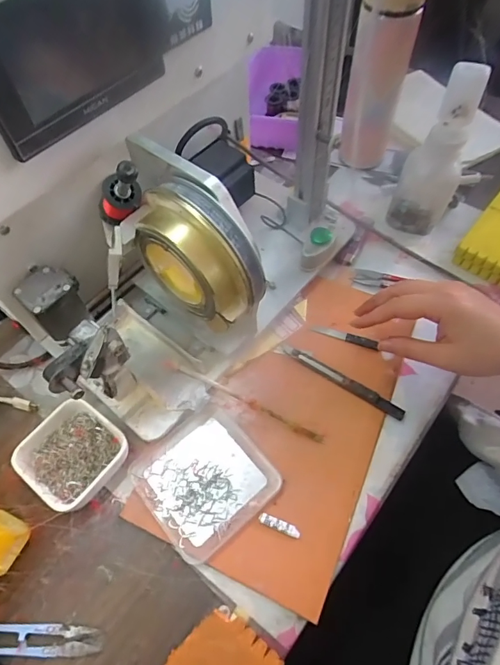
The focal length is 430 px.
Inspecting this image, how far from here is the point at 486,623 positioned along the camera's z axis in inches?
10.97

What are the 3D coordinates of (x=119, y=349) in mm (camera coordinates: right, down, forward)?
(-97, 13, 324)

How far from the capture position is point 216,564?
36.8 centimetres

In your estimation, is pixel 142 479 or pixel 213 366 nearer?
pixel 142 479

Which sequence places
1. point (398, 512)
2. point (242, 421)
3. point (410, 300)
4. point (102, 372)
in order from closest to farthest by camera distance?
point (102, 372) → point (410, 300) → point (242, 421) → point (398, 512)

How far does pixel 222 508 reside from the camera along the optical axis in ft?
1.273

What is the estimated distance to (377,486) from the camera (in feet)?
1.306

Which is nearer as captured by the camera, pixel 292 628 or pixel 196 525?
pixel 292 628

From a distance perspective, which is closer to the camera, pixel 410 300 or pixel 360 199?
pixel 410 300

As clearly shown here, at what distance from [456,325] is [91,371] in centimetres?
29.6

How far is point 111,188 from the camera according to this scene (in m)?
0.314

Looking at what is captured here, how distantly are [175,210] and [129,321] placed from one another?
191 mm

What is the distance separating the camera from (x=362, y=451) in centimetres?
41.3

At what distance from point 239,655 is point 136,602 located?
93mm

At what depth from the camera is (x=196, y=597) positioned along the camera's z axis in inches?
14.14

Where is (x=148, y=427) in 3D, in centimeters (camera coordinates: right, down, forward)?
(-9.6, 9.0, 41.3)

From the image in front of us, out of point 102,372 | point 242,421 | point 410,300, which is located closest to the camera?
point 102,372

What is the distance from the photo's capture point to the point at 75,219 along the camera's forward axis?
1.395ft

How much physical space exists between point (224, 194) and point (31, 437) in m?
0.286

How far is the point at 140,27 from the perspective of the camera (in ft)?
1.045

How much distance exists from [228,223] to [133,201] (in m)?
0.075

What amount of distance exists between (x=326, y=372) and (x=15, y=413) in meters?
0.321

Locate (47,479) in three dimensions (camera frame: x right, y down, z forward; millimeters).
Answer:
(-183, 133, 394)
